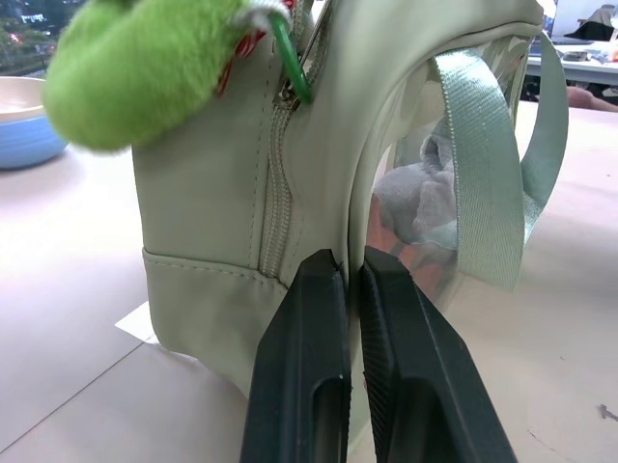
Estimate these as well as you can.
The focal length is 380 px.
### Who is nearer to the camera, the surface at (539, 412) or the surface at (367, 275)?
The surface at (367, 275).

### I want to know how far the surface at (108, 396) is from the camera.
Around 7.5 inches.

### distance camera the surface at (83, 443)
Around 6.6 inches.

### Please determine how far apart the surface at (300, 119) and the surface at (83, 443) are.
Around 6.9 inches.

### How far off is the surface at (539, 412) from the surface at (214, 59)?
Around 7.0 inches.

